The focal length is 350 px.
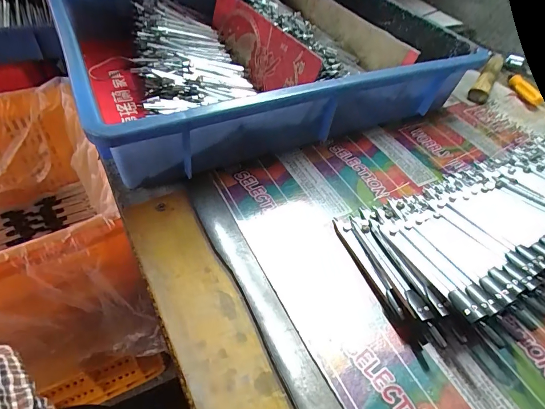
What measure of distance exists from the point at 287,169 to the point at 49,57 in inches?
24.62

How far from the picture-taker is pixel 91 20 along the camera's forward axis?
0.368 metres

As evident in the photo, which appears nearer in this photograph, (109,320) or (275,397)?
(275,397)

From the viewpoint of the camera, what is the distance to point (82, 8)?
36.9 centimetres

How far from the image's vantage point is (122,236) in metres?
0.456

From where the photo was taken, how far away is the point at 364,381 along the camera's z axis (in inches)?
8.86

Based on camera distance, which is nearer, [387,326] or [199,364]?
[199,364]

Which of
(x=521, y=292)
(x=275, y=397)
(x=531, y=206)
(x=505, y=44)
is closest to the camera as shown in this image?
(x=275, y=397)

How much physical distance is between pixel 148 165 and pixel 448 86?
34.6 centimetres

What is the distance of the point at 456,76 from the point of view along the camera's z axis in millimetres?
393

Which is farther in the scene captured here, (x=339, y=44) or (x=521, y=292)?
(x=339, y=44)

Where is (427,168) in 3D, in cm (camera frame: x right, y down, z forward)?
(16.2, -3.8, 37.0)

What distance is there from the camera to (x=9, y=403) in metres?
0.172

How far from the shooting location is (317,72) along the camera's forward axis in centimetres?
34.0

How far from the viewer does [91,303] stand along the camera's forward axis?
488mm

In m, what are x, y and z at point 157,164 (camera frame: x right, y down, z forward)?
(-0.098, -0.034, 0.287)

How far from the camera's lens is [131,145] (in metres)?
0.250

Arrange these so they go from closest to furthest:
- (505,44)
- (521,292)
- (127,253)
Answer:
(521,292) < (127,253) < (505,44)

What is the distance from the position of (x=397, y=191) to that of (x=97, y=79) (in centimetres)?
35.8

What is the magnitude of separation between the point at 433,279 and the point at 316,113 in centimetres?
17.7

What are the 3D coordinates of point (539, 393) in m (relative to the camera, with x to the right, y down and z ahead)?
(0.173, 0.123, 0.236)

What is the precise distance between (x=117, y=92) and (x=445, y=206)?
0.366 meters

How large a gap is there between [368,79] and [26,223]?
2.318 feet
